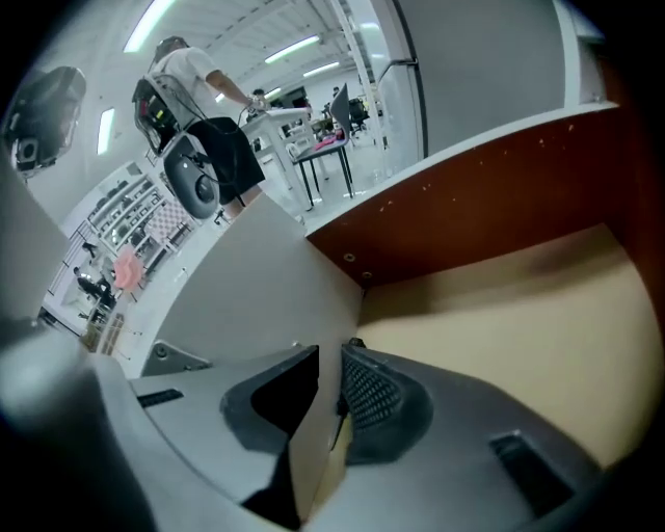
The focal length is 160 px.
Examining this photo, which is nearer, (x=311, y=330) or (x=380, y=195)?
(x=380, y=195)

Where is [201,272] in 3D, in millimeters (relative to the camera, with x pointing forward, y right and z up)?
(81, -81, -4)

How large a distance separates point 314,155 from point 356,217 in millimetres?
1112

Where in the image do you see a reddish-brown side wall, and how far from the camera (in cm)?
(468, 188), 6.9 cm

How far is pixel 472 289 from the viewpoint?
10.1 cm

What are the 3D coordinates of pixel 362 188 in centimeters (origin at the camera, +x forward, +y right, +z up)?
(125.5, 26.2, 67.5)

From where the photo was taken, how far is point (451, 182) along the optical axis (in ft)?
0.232

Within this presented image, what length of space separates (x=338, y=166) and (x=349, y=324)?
2161 mm

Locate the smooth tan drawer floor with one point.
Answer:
(499,312)

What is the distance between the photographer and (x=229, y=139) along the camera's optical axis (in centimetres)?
56.5

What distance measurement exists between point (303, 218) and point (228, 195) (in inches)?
23.47

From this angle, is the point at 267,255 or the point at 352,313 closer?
the point at 267,255

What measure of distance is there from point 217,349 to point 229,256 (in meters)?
0.060

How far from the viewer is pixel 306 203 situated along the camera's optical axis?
1.236 meters

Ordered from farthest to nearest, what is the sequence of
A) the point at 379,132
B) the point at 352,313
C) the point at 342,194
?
the point at 342,194 → the point at 379,132 → the point at 352,313

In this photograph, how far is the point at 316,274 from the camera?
139 mm

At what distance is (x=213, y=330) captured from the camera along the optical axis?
0.077m

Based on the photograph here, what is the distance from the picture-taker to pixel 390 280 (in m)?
0.156

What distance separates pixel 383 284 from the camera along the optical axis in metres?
0.164
